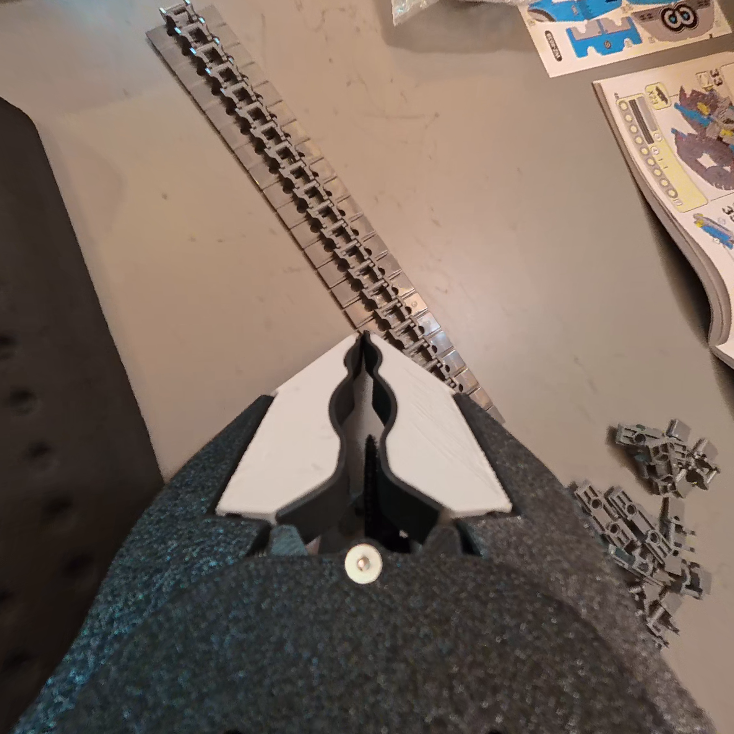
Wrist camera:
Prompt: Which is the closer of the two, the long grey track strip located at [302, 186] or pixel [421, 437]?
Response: Pixel [421, 437] is nearer the lens.

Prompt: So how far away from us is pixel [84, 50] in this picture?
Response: Depth: 14.9 centimetres.

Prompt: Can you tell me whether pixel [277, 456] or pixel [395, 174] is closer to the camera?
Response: Pixel [277, 456], it seems.

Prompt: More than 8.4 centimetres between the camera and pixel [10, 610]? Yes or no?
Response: yes

